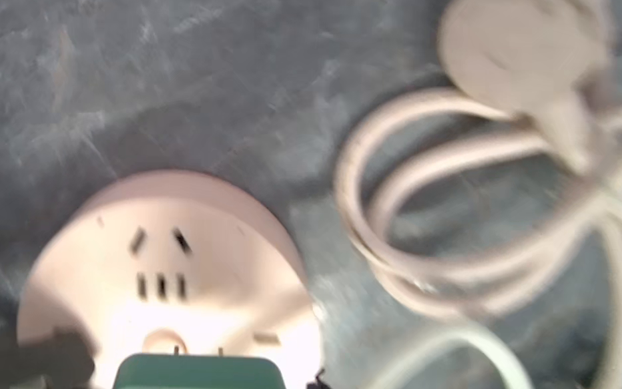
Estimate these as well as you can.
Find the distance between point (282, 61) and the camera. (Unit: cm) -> about 15.2 centimetres
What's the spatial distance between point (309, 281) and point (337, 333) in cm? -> about 2.3 centimetres
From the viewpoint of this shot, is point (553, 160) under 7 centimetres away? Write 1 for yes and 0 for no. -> 0
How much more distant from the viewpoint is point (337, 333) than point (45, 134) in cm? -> about 4.1 centimetres
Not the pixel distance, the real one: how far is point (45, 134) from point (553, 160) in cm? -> about 17.7 centimetres
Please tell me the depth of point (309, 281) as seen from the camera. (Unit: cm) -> about 17.7 centimetres
